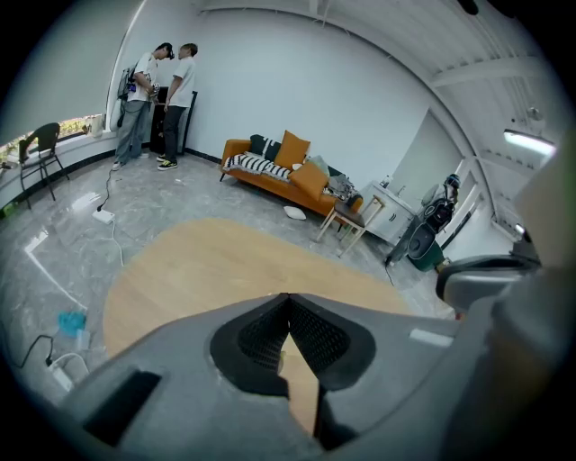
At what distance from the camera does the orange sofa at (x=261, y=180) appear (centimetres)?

144.0 cm.

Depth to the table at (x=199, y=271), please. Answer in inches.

10.6 in, roughly.

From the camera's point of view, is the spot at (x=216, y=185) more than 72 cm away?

yes

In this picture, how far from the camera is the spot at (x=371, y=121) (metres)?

1.452 m from the camera.

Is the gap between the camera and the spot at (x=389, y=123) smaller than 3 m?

yes

